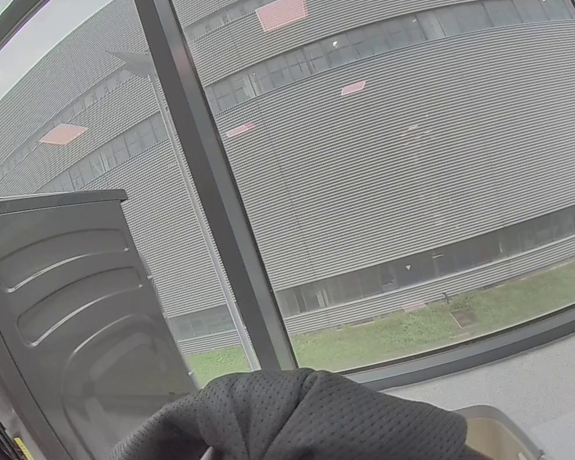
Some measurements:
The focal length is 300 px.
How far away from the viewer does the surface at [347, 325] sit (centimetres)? 99.2 centimetres
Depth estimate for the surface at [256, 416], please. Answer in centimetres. 7.1 centimetres
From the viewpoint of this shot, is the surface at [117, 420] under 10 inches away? no
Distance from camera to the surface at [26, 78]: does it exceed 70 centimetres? yes
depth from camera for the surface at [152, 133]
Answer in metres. 0.941 metres
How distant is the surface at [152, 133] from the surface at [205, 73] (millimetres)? 266 millimetres
